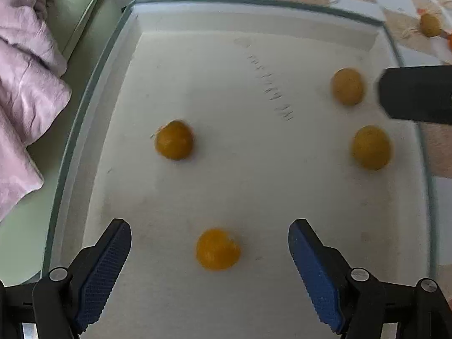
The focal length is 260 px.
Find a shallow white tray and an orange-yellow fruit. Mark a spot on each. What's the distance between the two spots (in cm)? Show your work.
Shallow white tray: pixel (291, 19), depth ≈ 17.4 cm
Orange-yellow fruit: pixel (217, 249), depth ≈ 12.0 cm
Difference in the image plane ≈ 16.2 cm
Depth difference = 17.4 − 12.0 = 5.4 cm
Straight-line distance = √(difference in the image plane² + depth difference²) = √(16.2² + 5.4²) = 17.1 cm
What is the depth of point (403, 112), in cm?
7.1
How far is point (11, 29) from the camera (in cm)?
28.3
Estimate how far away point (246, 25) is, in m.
0.188
